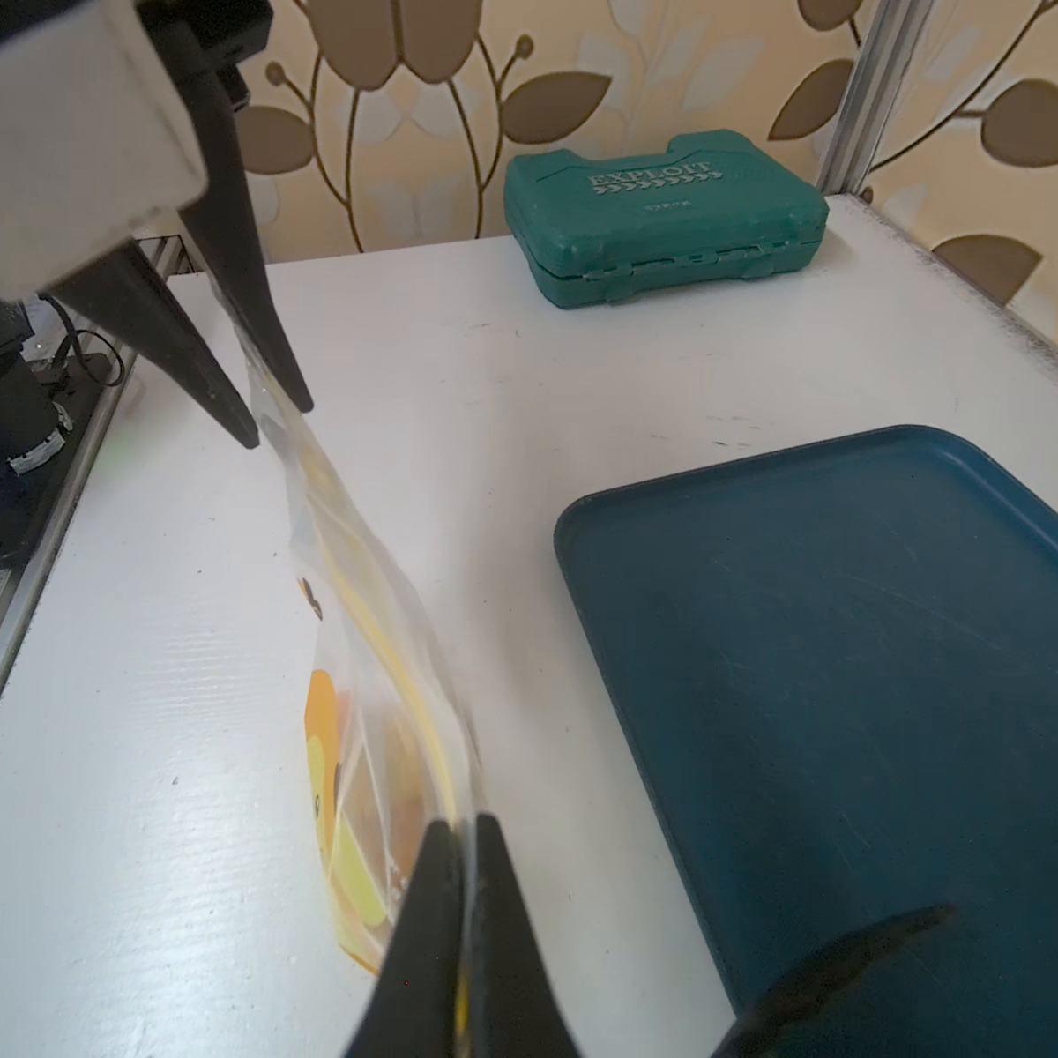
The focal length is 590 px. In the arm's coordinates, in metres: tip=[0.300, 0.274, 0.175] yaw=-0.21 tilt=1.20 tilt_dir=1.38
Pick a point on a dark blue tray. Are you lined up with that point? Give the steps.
Dark blue tray: pixel (923, 714)
Going straight down, the gripper lands at: (471, 989)
Gap right in the picture: about 0.201 m
Gap up in the picture: about 0.092 m
Picture right, in the arm's axes = (cos(yaw), sin(yaw)) = (cos(-0.21), sin(-0.21)) = (0.978, -0.208)
Picture up, in the arm's axes = (-sin(yaw), cos(yaw)) = (0.208, 0.978)
Move = gap right * picture right + gap up * picture up = 0.201 * (0.978, -0.208) + 0.092 * (0.208, 0.978) = (0.216, 0.048) m
Goal = tip + move = (0.300, 0.274) + (0.216, 0.048) = (0.516, 0.322) m
Length of the move = sqrt(0.216^2 + 0.048^2) = 0.221 m
Lined up (within 0.02 m)? 0.221 >= 0.02, so no
